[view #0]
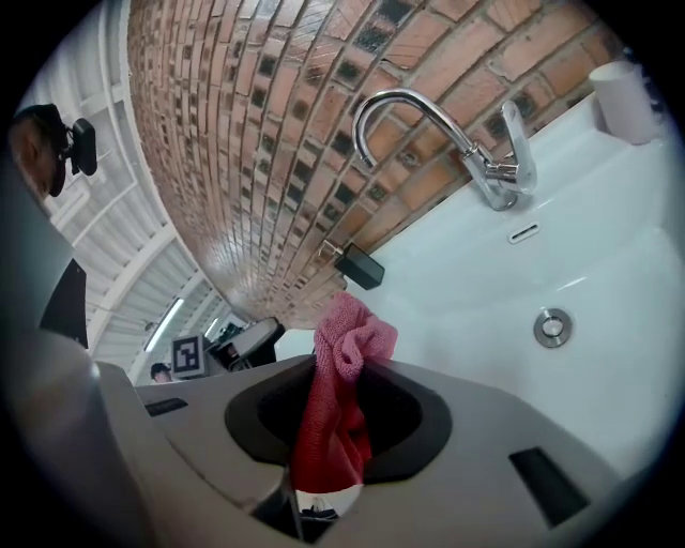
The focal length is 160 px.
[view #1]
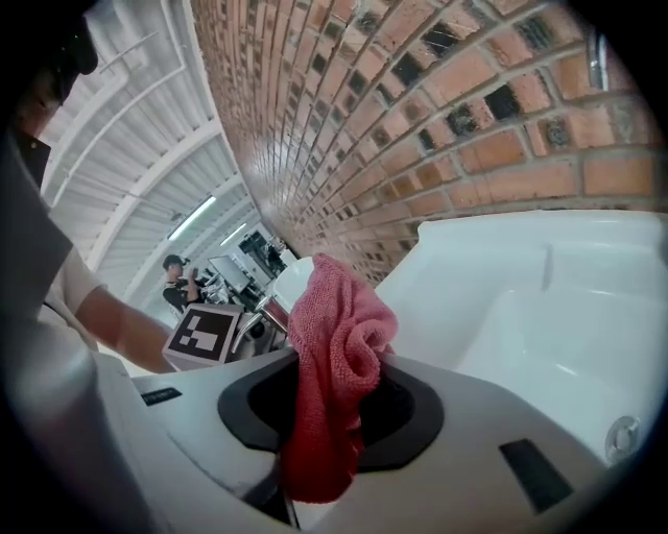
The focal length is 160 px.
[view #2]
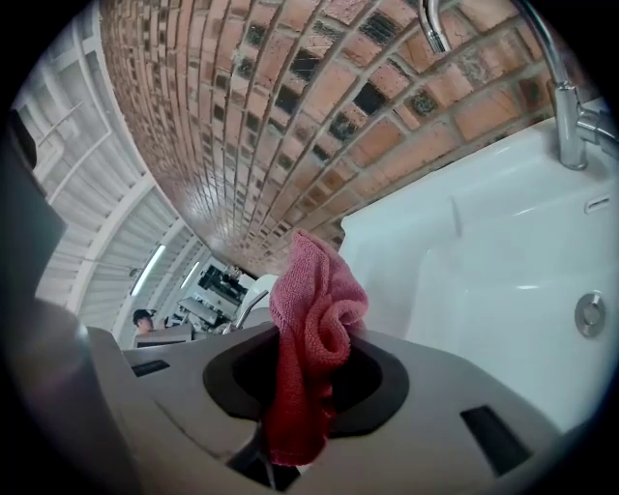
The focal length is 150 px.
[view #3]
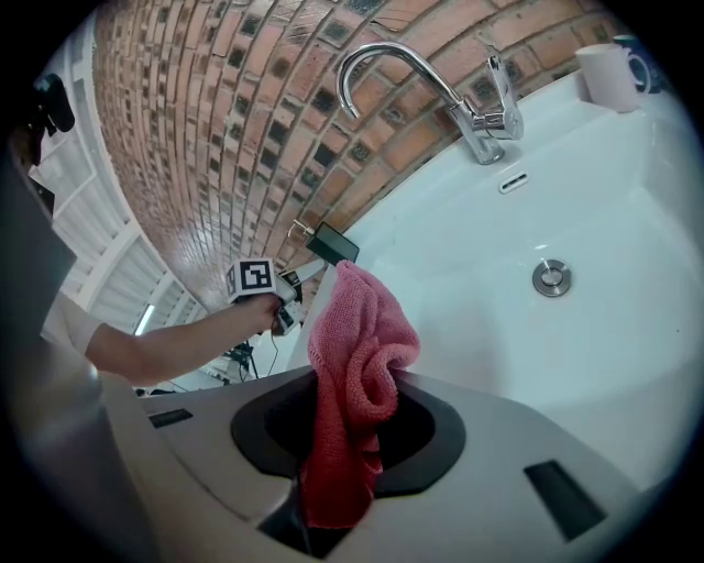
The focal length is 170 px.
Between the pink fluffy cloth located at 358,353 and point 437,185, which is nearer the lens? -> The pink fluffy cloth located at 358,353
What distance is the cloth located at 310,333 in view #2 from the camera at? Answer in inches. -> 3.3 in
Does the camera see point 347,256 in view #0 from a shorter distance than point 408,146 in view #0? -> No
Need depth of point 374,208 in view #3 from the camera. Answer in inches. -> 16.0 in
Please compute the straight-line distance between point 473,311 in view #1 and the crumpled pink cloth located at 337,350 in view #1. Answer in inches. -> 8.9 in
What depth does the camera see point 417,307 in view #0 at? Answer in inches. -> 11.2 in
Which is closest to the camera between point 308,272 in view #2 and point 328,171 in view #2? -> Point 308,272 in view #2
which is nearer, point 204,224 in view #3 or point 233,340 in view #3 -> Point 233,340 in view #3
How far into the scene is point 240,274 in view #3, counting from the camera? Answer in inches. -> 9.8 in
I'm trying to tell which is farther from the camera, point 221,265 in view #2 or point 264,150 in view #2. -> Point 221,265 in view #2
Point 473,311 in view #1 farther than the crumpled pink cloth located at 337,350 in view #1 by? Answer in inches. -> 3.7 in
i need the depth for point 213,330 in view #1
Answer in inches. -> 5.1 in
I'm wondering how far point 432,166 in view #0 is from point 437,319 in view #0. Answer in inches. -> 11.2 in
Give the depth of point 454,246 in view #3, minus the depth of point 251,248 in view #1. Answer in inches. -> -131.4 in
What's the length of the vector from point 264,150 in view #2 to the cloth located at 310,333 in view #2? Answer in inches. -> 17.3 in
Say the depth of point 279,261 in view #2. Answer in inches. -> 49.7 in
